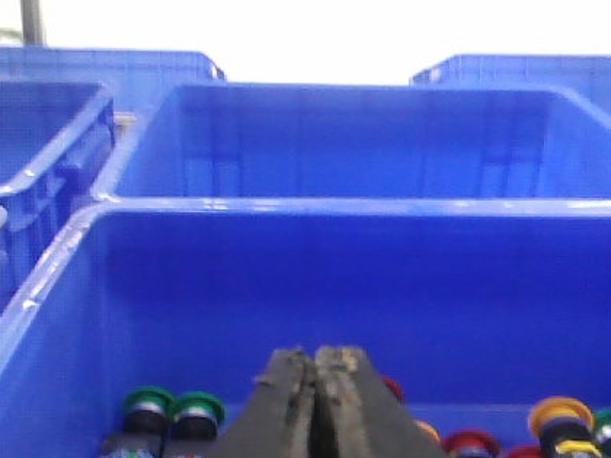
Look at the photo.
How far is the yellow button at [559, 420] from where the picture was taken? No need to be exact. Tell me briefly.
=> About 0.43 m from the camera.
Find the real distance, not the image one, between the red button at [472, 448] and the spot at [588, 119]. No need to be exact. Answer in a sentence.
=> It comes to 0.35 m.
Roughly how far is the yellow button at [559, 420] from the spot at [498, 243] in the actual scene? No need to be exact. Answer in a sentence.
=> It comes to 0.11 m.
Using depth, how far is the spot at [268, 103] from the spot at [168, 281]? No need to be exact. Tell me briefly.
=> Straight line: 0.31 m.
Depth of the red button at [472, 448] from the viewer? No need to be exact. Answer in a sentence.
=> It's 0.45 m away.
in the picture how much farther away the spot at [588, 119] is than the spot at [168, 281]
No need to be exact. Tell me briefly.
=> Roughly 0.19 m farther from the camera.
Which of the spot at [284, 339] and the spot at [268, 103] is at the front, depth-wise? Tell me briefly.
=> The spot at [284, 339], it seems.
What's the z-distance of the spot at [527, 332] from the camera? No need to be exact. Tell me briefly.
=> Looks like 0.49 m.
